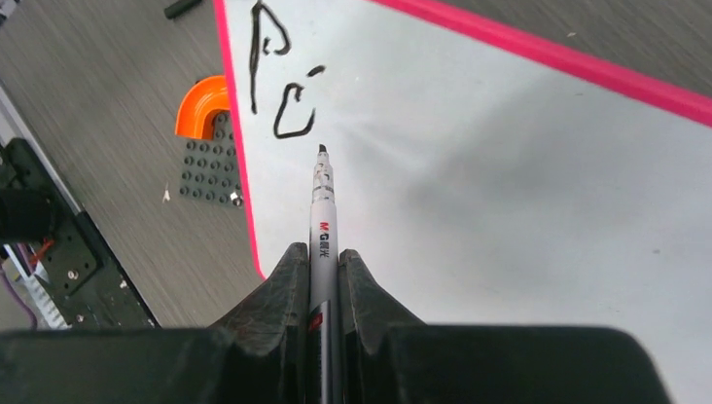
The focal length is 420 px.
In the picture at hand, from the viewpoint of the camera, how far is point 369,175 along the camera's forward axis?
0.221m

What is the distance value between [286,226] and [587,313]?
0.185m

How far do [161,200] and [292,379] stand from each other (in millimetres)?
424

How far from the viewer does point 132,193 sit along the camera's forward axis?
460 millimetres

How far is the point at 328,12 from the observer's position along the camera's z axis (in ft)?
0.530

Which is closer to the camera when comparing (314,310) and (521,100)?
(314,310)

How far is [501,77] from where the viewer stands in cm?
15.4

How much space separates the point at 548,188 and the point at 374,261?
11.4 cm

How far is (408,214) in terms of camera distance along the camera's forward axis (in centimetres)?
22.6

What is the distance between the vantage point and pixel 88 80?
0.473 metres

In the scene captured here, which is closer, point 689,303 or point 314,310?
point 314,310

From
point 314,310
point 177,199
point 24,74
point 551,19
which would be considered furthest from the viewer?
point 24,74

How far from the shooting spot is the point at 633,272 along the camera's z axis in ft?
0.620

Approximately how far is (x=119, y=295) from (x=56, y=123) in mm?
222

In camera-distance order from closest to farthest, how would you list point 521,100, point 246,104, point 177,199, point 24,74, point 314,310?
point 314,310
point 521,100
point 246,104
point 177,199
point 24,74

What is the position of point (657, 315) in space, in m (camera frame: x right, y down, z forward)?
(0.135, 0.051, 0.193)

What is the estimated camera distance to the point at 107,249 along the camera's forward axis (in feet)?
1.551

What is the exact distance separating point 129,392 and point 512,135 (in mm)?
167

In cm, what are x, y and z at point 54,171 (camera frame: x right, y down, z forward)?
(-36.3, -3.6, 48.5)

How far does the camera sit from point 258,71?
7.92 inches

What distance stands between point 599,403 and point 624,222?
0.172 metres

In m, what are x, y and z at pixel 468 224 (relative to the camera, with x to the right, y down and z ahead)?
(0.056, 0.011, 0.212)

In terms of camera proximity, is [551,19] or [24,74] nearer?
[551,19]
